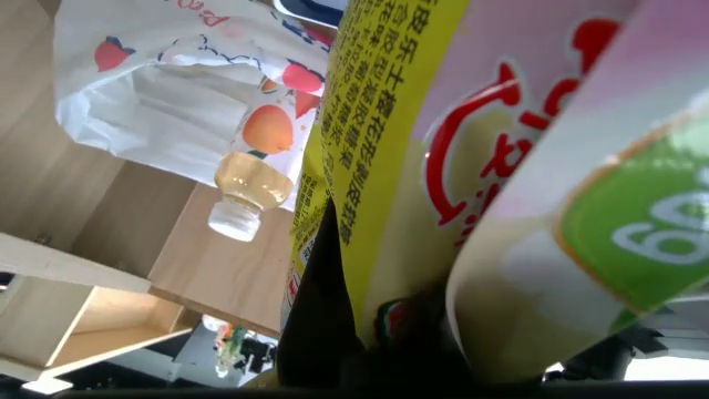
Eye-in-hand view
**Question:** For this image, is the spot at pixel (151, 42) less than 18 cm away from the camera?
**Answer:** no

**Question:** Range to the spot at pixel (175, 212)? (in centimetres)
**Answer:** 71.4 cm

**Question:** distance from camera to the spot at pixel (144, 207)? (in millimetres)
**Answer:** 699 mm

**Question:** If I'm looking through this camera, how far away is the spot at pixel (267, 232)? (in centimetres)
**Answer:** 77.4 cm

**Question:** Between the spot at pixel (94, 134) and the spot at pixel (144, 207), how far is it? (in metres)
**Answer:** 0.403 m

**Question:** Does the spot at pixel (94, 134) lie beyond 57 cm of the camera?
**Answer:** no

